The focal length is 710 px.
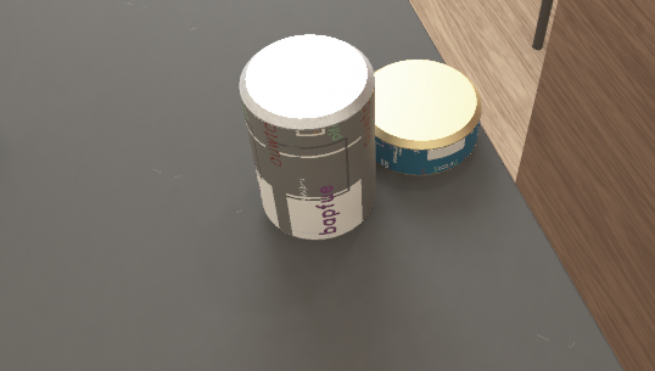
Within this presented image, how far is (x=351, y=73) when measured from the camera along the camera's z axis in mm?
386

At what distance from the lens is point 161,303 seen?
0.432 m

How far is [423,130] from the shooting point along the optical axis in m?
0.458

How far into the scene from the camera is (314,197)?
414 mm

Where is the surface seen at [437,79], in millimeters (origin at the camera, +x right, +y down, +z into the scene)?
(76, -73, 487)

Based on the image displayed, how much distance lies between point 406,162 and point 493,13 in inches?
63.65

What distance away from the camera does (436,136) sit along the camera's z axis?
1.491 feet

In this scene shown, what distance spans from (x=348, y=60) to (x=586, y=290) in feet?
2.701

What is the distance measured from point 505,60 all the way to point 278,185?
154.4 centimetres

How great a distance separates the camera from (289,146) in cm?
38.0

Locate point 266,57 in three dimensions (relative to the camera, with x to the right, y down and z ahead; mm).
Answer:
(-34, -71, 397)

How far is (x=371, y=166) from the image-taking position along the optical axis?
1.405 feet

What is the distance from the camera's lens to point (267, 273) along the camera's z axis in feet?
1.445

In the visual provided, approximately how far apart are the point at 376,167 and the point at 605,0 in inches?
19.63

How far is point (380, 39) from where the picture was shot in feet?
1.865

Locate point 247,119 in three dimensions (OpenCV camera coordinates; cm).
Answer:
(-4.3, -3.6, 39.2)
